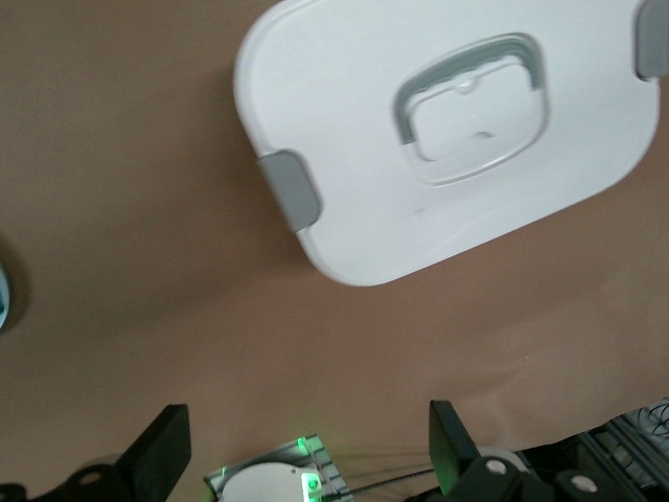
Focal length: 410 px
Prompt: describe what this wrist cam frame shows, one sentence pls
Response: A white lidded container with grey clips and a grey-green handle sits on a brown surface, with black gripper fingers and a green-lit device at the bottom edge.

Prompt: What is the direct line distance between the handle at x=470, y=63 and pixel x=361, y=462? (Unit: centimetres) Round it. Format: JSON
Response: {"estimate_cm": 65}

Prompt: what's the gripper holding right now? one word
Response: Nothing

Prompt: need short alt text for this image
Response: White lidded container on brown surface

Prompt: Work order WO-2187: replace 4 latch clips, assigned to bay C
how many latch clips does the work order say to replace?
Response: 4 latch clips

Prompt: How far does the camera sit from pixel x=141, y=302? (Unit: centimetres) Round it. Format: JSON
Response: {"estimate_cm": 50}

